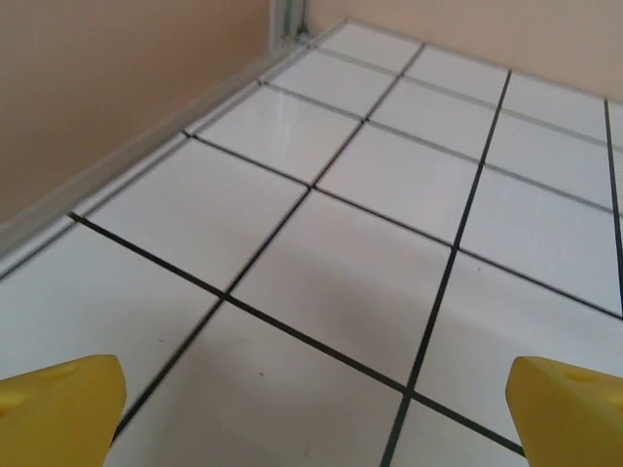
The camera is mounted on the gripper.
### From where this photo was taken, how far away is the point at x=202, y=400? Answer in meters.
0.163 m

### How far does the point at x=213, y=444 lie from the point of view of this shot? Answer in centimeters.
15.2 cm

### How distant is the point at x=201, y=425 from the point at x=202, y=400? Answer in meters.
0.010 m

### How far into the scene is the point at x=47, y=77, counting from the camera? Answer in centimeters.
25.0 cm

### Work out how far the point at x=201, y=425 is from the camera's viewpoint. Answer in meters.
0.156 m

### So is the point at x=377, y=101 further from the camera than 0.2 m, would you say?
Yep

